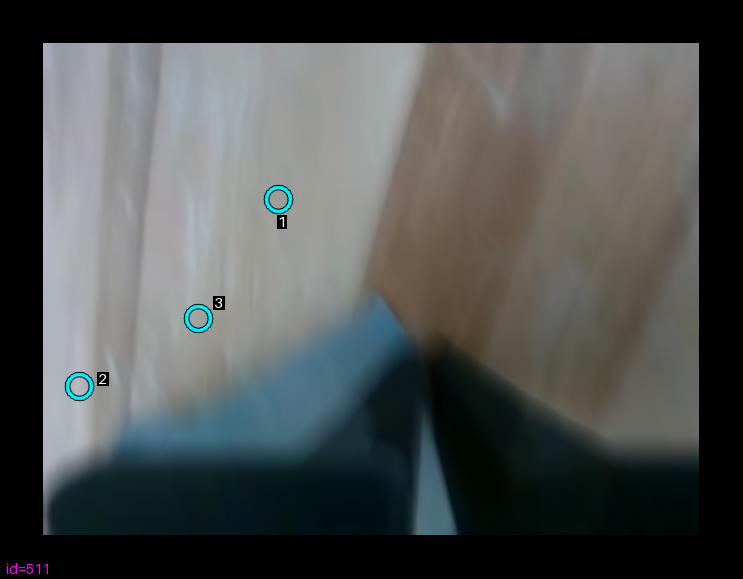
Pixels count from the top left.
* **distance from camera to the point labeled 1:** 0.114m
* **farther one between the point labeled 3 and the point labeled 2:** the point labeled 2
